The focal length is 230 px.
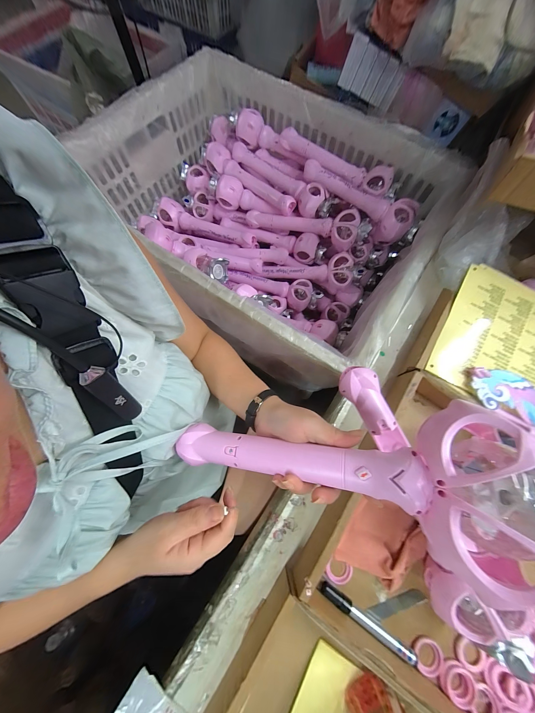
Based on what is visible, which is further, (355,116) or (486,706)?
(355,116)

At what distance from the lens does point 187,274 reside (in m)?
0.42

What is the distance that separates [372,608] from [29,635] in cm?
40.3

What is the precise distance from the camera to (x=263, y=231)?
719 mm

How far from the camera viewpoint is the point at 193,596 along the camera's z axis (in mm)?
737

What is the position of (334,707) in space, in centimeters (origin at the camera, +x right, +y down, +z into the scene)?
(8.1, 42.7, 27.4)

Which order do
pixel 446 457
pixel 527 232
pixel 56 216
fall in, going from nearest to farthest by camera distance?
pixel 56 216 < pixel 446 457 < pixel 527 232

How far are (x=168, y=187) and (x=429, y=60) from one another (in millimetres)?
719

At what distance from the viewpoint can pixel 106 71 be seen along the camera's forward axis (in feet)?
2.89

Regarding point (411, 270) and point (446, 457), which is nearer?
point (446, 457)

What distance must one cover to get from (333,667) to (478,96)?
1.06 meters

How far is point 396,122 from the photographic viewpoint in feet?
1.87

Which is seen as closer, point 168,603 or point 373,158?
point 373,158

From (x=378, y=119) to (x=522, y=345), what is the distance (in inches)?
24.51

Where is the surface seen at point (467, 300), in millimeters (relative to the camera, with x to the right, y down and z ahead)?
(342, -95, 385)

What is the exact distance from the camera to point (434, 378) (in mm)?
352

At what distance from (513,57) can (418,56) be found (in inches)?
6.59

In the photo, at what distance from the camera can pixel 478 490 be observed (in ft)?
0.58

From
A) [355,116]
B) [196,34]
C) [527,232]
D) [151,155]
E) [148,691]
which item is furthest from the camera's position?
[196,34]

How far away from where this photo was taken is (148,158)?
2.117 ft

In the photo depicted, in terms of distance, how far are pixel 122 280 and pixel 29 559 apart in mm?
232

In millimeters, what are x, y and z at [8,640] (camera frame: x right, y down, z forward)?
(-267, 293, 232)

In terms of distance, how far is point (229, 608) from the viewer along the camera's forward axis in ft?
1.00
